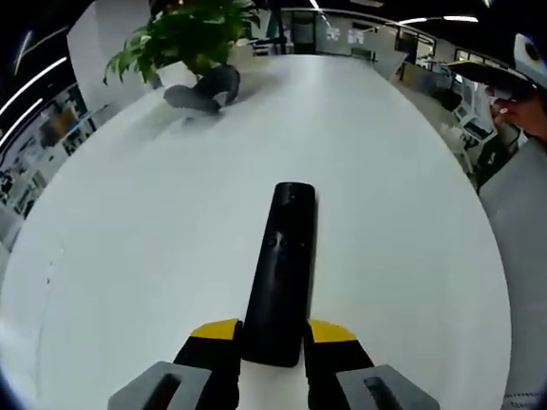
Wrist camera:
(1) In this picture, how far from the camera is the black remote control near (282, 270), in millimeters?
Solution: 118 mm
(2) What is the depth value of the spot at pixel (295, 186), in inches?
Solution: 6.4 in
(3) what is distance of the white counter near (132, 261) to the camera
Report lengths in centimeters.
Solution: 15.2 cm
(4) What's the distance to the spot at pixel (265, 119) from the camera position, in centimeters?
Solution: 30.6 cm
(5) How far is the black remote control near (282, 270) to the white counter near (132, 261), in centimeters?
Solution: 14.6 cm
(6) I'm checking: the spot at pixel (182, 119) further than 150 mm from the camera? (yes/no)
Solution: yes
